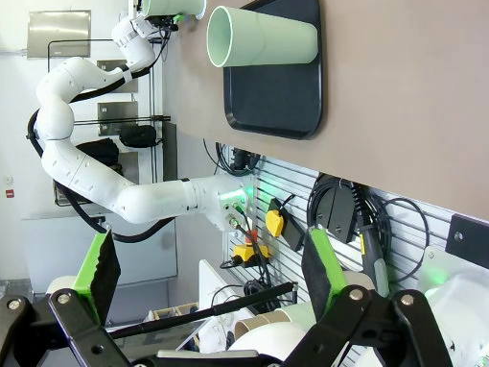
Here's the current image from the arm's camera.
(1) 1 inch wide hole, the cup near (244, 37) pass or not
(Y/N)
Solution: N.
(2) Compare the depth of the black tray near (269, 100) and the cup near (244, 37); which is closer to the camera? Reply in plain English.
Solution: Of the black tray near (269, 100) and the cup near (244, 37), the one in front from the camera's view is the cup.
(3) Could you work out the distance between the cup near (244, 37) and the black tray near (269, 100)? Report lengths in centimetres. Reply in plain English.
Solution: The vector from the cup near (244, 37) to the black tray near (269, 100) has a length of 22.8 centimetres.
